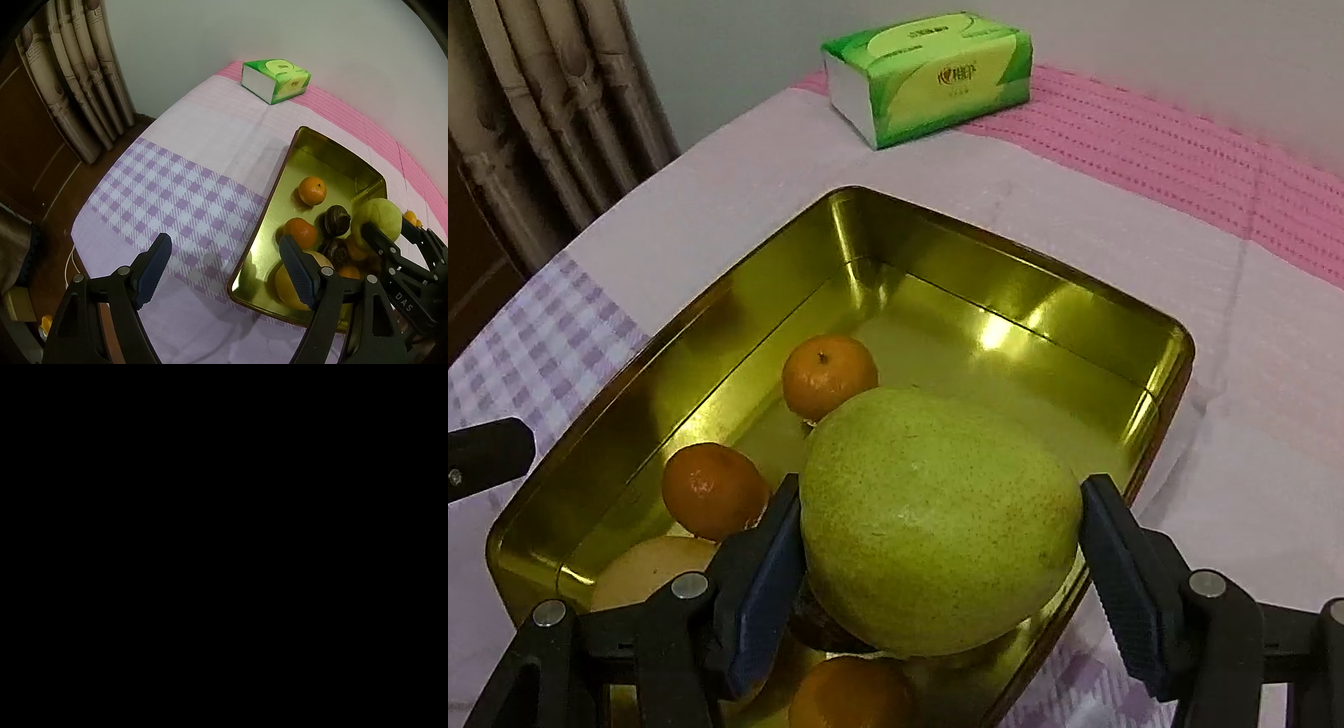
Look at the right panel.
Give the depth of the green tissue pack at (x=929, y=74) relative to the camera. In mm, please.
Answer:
Depth: 297 millimetres.
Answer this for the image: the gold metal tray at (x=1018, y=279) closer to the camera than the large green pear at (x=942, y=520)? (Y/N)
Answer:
N
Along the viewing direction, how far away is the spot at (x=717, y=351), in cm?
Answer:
I'd say 21.7 centimetres.
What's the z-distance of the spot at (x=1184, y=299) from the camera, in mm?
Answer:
Estimated at 224 millimetres.
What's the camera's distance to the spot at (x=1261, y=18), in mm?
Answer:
That's 231 millimetres.
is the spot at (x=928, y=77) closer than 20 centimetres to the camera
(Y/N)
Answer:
N
